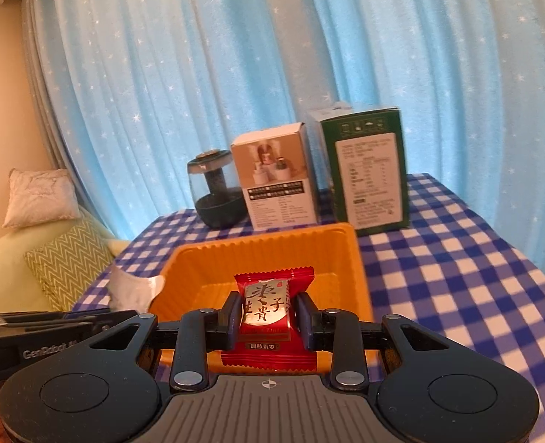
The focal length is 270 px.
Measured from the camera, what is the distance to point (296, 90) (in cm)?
62.8

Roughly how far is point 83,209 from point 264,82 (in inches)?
45.18

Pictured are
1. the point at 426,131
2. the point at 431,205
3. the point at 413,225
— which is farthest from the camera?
the point at 426,131

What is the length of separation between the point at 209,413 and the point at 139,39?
1088mm

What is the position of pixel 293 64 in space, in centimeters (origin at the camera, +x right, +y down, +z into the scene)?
(5.1, -38.3, 59.4)

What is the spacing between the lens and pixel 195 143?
909 mm

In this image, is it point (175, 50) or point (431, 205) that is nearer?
point (431, 205)

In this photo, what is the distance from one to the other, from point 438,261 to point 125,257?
0.66m

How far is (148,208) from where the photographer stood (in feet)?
3.87

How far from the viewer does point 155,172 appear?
102.6 centimetres

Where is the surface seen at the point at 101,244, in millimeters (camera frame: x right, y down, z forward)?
(-821, 104, 1143)

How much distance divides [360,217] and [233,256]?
8.43 inches

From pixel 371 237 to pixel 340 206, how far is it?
3.02 inches

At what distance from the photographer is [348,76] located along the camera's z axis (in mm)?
668

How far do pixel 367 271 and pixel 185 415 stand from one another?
1.197ft

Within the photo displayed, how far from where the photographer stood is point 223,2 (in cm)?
61.4

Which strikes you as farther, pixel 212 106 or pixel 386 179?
pixel 212 106

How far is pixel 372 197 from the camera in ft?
1.39

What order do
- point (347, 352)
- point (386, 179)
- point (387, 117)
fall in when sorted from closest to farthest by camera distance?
point (347, 352) → point (387, 117) → point (386, 179)

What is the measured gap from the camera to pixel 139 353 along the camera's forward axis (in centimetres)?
6.3

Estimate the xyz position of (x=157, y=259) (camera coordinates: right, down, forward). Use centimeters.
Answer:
(-25.0, 8.1, 55.8)

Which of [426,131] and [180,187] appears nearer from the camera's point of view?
[426,131]

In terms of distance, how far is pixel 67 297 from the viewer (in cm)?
93.3
